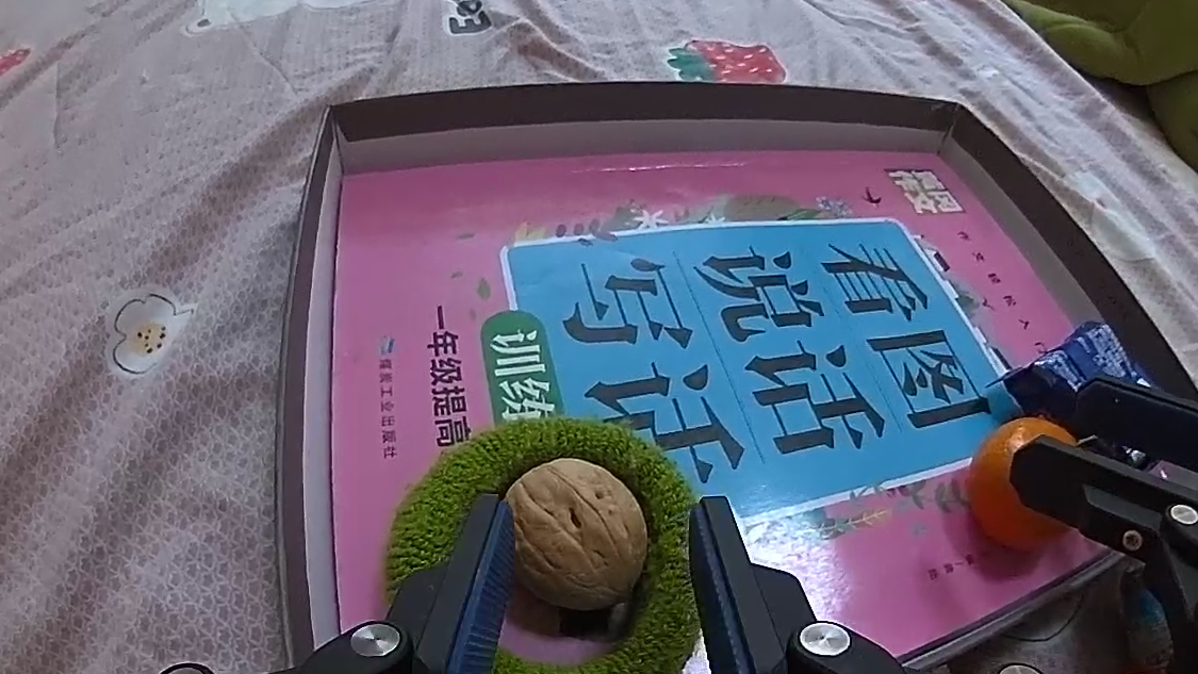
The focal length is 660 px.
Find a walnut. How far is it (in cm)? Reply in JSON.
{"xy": [578, 547], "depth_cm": 13.5}
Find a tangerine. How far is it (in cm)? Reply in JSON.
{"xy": [1001, 491], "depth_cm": 15.6}
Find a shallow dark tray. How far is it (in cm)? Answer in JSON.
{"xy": [640, 108], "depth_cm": 25.7}
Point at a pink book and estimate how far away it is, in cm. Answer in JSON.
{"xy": [427, 276], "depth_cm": 20.9}
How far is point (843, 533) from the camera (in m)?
0.17
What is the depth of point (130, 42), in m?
0.28
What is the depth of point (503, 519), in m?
0.11
